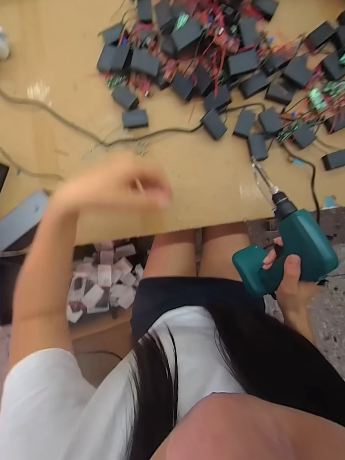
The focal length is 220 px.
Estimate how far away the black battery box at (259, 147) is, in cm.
42.9
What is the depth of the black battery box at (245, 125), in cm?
42.9
